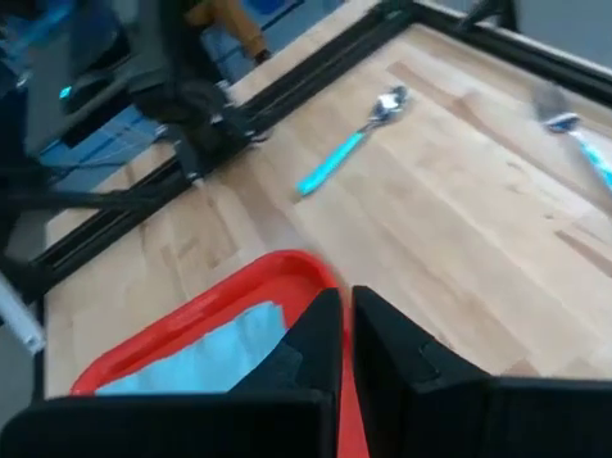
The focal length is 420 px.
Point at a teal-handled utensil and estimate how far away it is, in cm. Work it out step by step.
Location: (390, 103)
Edge pixels: (306, 195), (404, 89)
Span in the image = sqrt((404 - 306)^2 + (195 - 89)^2) = 144 px
Physical span: about 18.9 cm
Distance = focal length * physical span / span in the image = 420 * 18.9 / 144 = 55.1 cm
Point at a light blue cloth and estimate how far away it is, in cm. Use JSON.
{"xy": [205, 370], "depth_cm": 43.9}
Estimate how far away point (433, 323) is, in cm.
37.6
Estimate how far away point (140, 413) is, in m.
0.034
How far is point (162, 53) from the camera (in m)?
0.546
